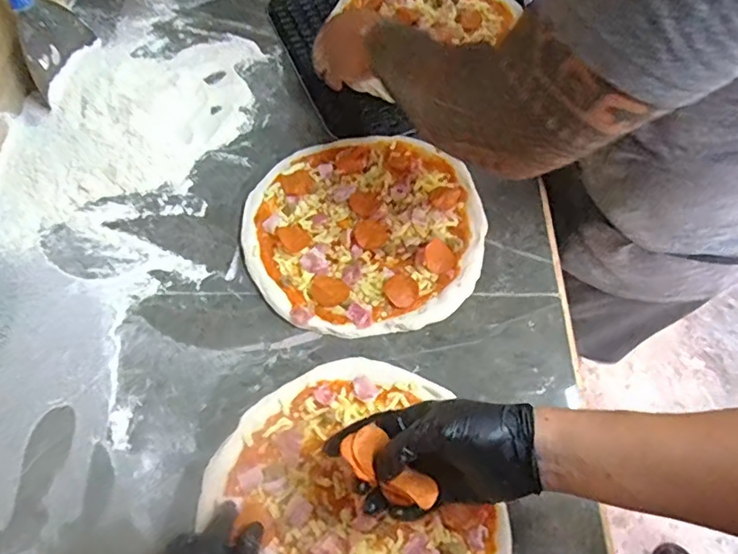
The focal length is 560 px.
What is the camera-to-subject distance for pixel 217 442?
21.48 inches

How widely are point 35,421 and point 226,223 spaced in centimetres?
28.8

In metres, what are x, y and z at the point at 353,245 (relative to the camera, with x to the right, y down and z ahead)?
(-0.018, -0.037, 0.645)

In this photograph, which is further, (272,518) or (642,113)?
(272,518)

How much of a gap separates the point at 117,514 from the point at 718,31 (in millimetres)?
600

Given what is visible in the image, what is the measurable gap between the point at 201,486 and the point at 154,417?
0.089 meters

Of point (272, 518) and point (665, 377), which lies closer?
point (272, 518)

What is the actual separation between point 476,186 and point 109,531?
0.527 meters

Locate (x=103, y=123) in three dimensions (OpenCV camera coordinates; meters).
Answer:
(-0.341, -0.197, 0.719)

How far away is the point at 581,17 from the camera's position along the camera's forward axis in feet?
1.211

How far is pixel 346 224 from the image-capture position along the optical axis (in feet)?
2.157

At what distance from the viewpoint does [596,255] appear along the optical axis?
28.51 inches

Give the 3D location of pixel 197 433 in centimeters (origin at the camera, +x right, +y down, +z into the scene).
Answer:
(-16.9, 15.4, 55.1)

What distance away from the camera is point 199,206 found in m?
0.687

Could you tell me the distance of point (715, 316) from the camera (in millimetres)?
1618

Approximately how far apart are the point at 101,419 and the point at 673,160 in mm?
616

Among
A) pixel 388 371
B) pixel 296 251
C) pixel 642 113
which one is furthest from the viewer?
pixel 296 251

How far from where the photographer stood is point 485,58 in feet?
1.491

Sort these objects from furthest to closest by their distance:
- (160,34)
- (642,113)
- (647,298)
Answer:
(160,34) → (647,298) → (642,113)

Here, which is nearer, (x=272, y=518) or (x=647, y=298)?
(x=272, y=518)

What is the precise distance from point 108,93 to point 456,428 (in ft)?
2.134

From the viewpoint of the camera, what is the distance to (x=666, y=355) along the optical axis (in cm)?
155.2

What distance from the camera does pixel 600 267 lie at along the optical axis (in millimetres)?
731
